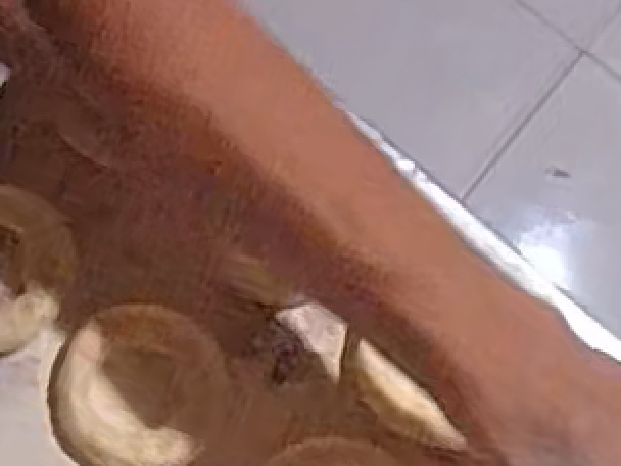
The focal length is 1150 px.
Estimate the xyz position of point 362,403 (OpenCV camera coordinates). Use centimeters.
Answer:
(1.9, 6.3, 42.7)

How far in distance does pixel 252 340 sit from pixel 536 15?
1158 millimetres

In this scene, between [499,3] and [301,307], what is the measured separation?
1146 mm

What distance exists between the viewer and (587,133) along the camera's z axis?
1534 millimetres

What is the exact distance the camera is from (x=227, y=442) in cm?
42.5

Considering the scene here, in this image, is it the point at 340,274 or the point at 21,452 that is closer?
the point at 340,274

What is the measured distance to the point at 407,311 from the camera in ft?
1.09

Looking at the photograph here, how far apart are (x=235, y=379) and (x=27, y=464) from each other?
0.08m

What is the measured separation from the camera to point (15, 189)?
0.43 meters

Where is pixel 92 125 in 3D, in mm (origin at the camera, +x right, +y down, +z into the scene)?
(-71, -35, 371)

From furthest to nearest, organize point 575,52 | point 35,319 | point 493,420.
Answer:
point 575,52
point 35,319
point 493,420

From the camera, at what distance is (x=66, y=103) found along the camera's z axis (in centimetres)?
37.3

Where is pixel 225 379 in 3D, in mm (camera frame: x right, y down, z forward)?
(-32, 54, 430)

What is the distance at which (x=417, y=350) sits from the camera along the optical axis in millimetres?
338

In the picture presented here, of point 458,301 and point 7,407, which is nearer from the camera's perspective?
point 458,301

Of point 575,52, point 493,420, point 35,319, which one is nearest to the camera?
point 493,420

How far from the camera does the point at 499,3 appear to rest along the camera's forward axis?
1.50 m

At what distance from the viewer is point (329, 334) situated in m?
0.43

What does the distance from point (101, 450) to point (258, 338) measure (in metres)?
0.07

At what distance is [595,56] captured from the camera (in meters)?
1.49

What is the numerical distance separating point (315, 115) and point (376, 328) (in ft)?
0.22

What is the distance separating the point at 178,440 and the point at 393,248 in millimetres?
127
